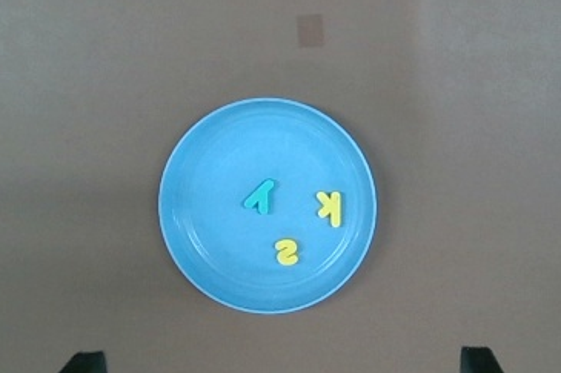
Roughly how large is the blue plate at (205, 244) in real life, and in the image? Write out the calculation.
Physical size ≈ 20.0 cm
Edges: (159, 206), (377, 206)
Size in pixels = 377 − 159 = 218 px
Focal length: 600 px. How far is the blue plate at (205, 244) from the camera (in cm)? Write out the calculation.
Depth = focal length × physical size / size in pixels = 600 × 20.0 / 218 = 55.0 cm
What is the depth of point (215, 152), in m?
0.558
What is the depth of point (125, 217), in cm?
56.9
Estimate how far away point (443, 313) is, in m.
0.568
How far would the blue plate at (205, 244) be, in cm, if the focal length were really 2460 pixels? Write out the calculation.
Depth = focal length × physical size / size in pixels = 2460 × 20.0 / 218 = 225.7 cm
